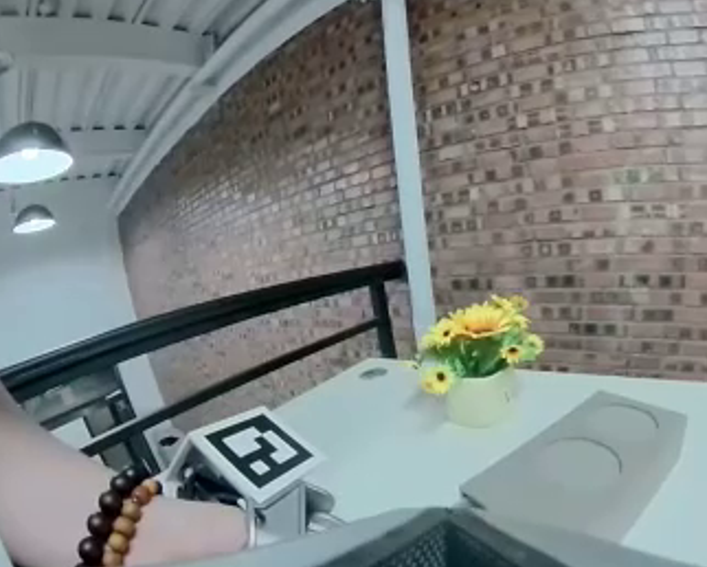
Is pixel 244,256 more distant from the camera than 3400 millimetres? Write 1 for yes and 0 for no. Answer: 0
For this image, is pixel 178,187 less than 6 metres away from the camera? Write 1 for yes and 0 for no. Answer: 1
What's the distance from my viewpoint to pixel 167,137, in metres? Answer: 3.128 metres.
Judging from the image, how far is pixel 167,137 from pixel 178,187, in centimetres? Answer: My estimate is 54.1 centimetres.
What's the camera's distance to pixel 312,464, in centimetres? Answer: Maybe 19.9 centimetres.
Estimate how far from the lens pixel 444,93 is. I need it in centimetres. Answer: 125.9 centimetres from the camera.
